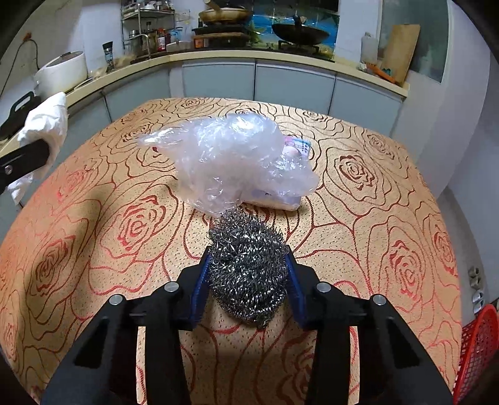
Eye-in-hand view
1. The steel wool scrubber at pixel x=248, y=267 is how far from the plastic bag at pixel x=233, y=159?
It's about 6.8 centimeters.
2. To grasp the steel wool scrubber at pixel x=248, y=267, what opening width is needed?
Around 4.2 centimeters across.
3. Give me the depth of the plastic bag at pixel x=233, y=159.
12.2 centimeters, roughly.
